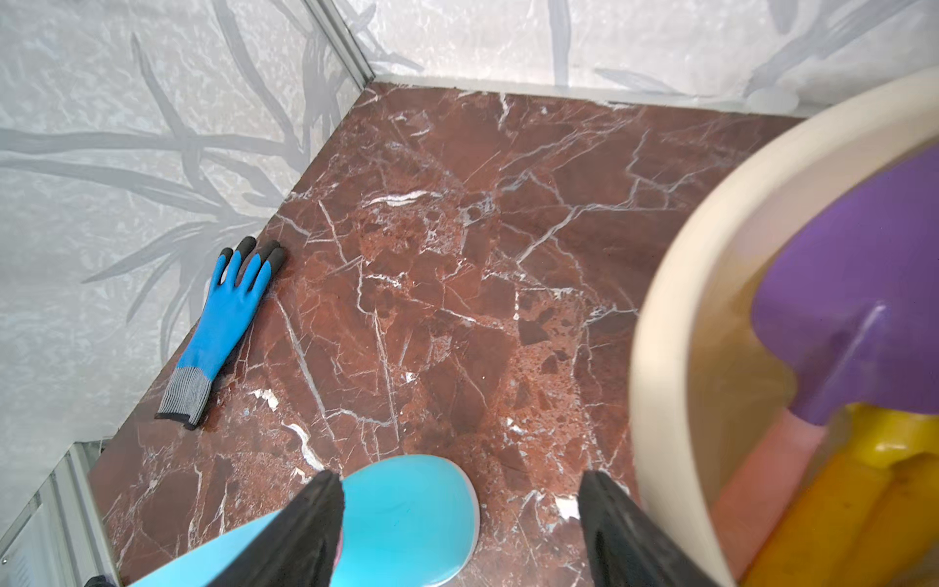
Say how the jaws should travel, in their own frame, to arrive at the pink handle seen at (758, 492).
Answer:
right: 148mm, down: 67mm and forward: 44mm
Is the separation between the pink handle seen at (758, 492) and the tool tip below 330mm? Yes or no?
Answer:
yes
